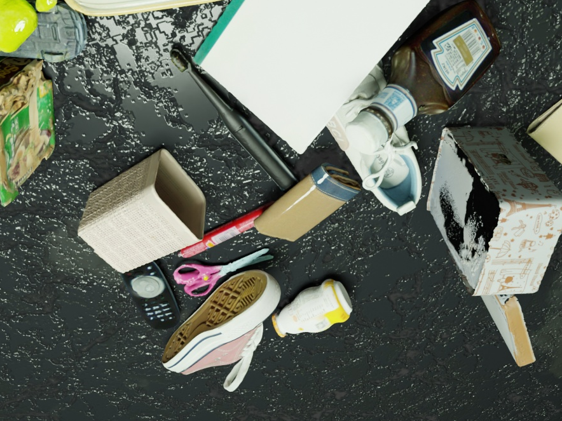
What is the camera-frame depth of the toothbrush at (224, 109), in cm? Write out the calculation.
Edge pixels: (170, 49), (291, 186)
True span parallel to the image plane ≈ 20.2 cm
Span in the image = √((291 - 170)² + (186 - 49)²) = 183 px
Focal length ≈ 580 px
Depth = focal length × true span / span in the image = 580 × 20.2 / 183 = 64.0 cm
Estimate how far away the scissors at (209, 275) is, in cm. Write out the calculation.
Edge pixels: (173, 277), (272, 258)
True span parallel to the image plane ≈ 13.6 cm
Span in the image = √((272 - 173)² + (277 - 258)²) = 101 px
Depth = focal length × true span / span in the image = 580 × 13.6 / 101 = 78.1 cm
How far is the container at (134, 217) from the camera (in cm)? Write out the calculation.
Edge pixels: (94, 251), (198, 186)
True span parallel to the image plane ≈ 14.0 cm
Span in the image = √((198 - 94)² + (251 - 186)²) = 123 px
Depth = focal length × true span / span in the image = 580 × 14.0 / 123 = 66.0 cm
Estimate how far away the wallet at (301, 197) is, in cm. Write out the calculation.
Edge pixels: (266, 235), (348, 172)
True span parallel to the image plane ≈ 12.5 cm
Span in the image = √((348 - 266)² + (235 - 172)²) = 103 px
Depth = focal length × true span / span in the image = 580 × 12.5 / 103 = 70.4 cm
